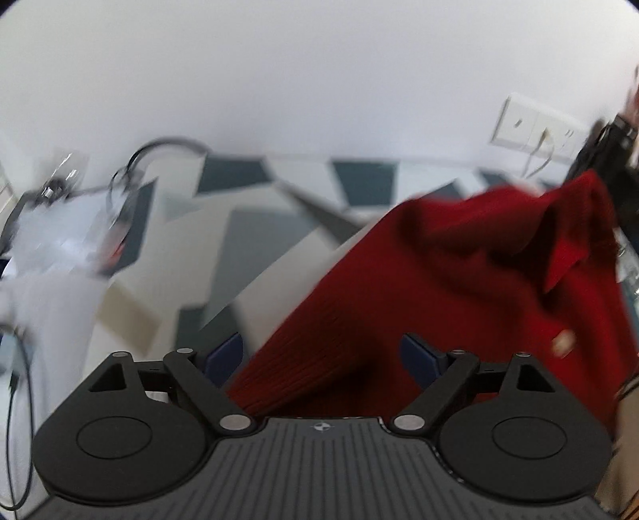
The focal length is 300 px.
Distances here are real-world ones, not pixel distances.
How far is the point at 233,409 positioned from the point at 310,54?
40.7cm

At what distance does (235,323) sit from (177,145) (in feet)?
0.981

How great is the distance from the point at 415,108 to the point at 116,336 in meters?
0.499

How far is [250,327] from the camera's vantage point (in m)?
0.264

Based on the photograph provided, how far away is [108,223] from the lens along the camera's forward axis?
33.2cm

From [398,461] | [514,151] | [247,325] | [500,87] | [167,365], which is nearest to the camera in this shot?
[398,461]

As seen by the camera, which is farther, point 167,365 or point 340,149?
point 340,149

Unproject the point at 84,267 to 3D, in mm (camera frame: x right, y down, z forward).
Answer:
(-294, 4, 282)

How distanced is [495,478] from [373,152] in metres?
0.483

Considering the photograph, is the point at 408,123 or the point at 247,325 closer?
the point at 247,325

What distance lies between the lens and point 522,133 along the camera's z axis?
45.1 centimetres

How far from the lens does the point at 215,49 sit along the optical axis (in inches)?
11.57

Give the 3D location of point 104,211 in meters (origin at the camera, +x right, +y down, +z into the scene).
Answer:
(-0.315, -0.076, 0.344)

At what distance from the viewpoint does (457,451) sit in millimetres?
48

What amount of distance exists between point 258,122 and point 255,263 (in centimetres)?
22.2

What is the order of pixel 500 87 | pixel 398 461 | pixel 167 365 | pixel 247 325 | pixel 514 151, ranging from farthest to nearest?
pixel 514 151, pixel 500 87, pixel 247 325, pixel 167 365, pixel 398 461

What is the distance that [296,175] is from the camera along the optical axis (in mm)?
418

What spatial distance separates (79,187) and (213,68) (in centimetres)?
30.1

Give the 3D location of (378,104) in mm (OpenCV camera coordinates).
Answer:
(85, -239, 397)

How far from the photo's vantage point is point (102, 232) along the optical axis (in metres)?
0.322

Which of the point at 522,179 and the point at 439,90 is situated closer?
the point at 439,90

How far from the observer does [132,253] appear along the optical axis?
12.05 inches

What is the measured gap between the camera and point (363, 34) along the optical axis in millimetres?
308
